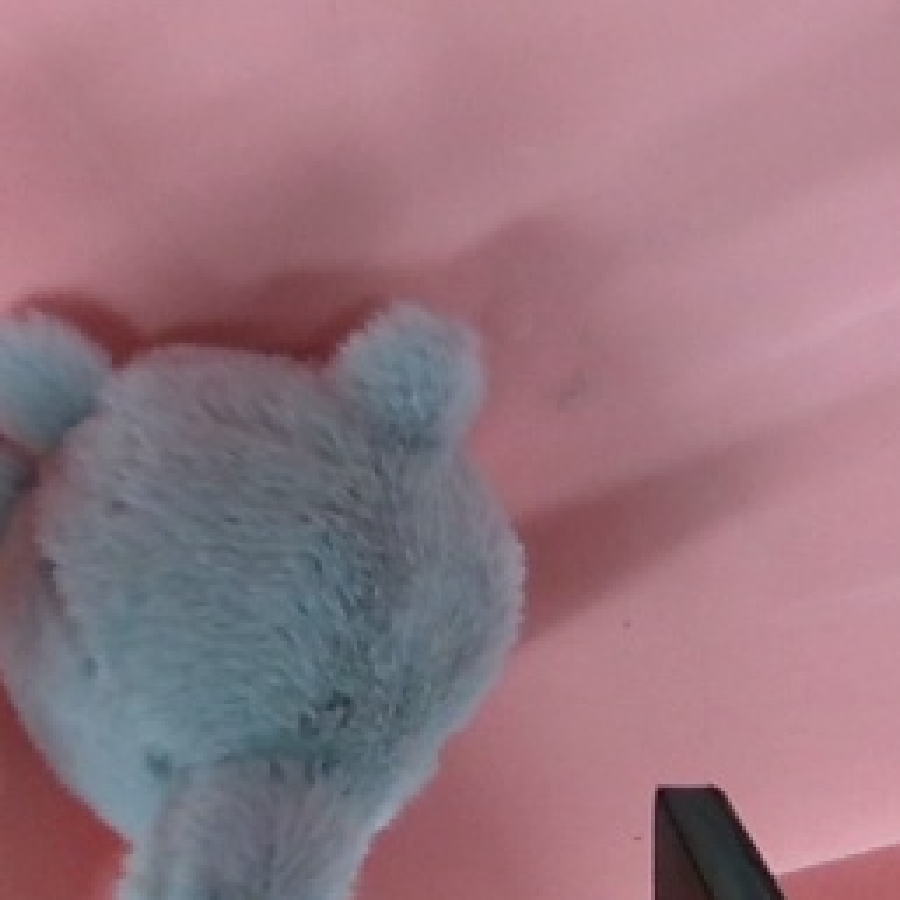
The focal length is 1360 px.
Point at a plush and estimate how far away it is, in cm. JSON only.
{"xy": [250, 611], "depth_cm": 20.7}
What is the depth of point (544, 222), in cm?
24.3
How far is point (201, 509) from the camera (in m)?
0.214
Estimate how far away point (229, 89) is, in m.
0.239
